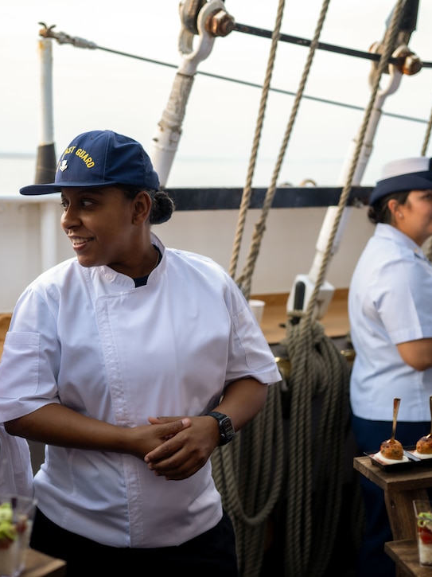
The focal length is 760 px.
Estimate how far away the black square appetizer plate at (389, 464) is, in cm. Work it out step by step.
Endpoints: (370, 460), (416, 463)
Real size ≈ 9.0 cm
Size in pixels = √((416 - 370)² + (463 - 460)²) = 46 px
Distance from the camera = focal length · real size / size in pixels = 760 · 9.0 / 46 = 148.7 cm
